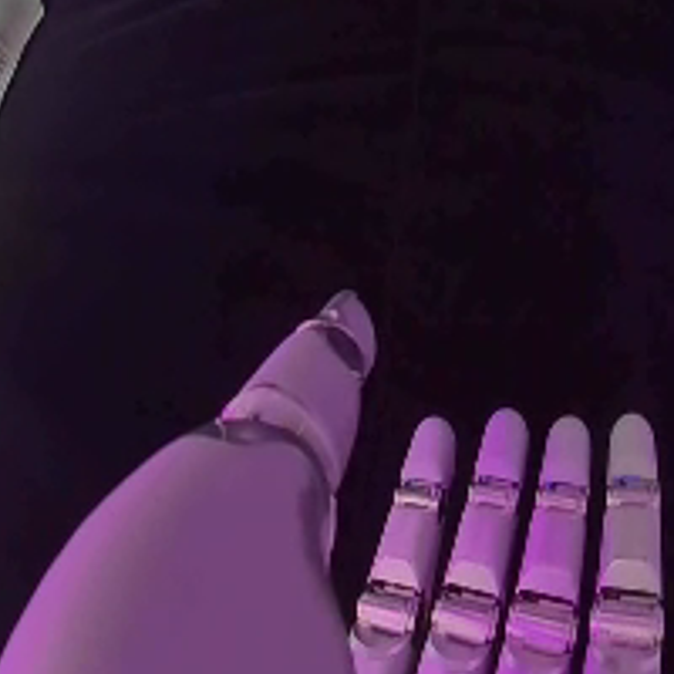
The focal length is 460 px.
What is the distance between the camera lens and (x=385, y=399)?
1.943ft

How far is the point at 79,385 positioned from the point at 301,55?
0.640 metres

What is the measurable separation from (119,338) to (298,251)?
340 millimetres

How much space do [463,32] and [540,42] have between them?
0.129m

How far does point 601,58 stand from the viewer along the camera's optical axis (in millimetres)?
671

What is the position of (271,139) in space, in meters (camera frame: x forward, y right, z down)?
(0.794, -0.109, -0.281)

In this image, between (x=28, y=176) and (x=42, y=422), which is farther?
(x=28, y=176)

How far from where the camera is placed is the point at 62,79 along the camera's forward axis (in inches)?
44.12

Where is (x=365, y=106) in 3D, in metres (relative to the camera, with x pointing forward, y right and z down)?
(0.759, 0.050, -0.313)

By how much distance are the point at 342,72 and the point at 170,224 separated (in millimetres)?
372

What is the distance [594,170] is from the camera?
24.28 inches

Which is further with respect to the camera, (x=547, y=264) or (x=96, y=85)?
(x=96, y=85)

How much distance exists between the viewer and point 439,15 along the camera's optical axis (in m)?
0.776

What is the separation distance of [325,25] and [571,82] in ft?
1.463

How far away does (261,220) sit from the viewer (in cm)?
74.3

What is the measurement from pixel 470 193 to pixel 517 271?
11.8 cm

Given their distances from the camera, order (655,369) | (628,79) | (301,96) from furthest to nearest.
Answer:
(301,96)
(628,79)
(655,369)

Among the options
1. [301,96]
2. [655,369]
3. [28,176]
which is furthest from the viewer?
[28,176]

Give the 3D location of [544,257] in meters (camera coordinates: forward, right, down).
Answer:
(0.595, 0.277, -0.096)

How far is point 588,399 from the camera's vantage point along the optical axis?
1.723 ft

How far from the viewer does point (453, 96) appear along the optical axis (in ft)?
2.357

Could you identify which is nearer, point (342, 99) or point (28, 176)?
point (342, 99)

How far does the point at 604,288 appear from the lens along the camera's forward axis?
0.562 meters
